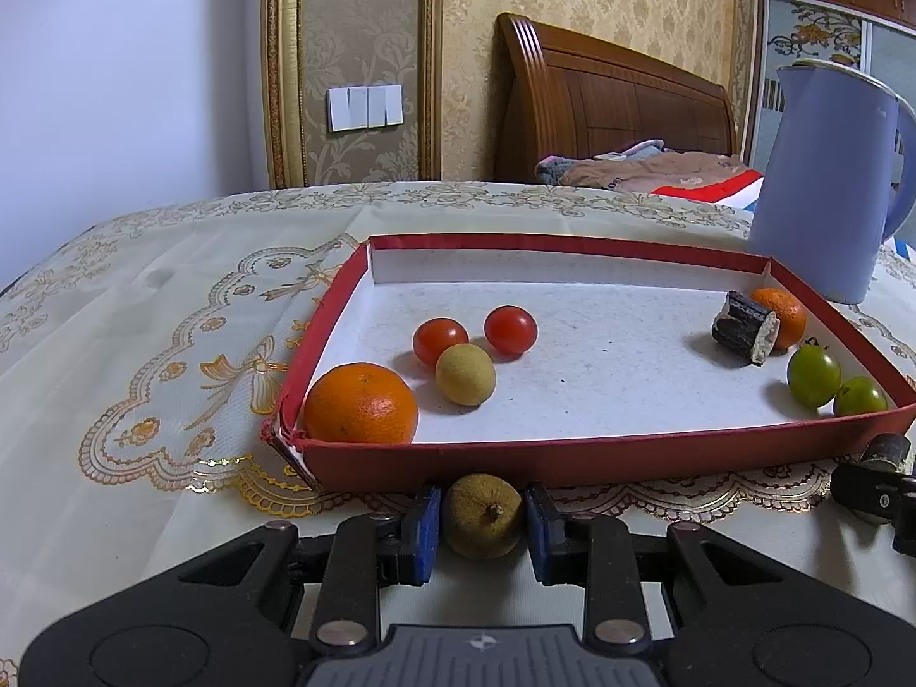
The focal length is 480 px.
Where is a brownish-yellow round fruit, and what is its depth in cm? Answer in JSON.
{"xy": [483, 516], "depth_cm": 13.6}
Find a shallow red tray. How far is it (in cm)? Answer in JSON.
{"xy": [613, 459], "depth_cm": 16.5}
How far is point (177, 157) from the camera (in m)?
0.690
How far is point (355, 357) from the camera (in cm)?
25.0
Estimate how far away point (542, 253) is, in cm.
32.2
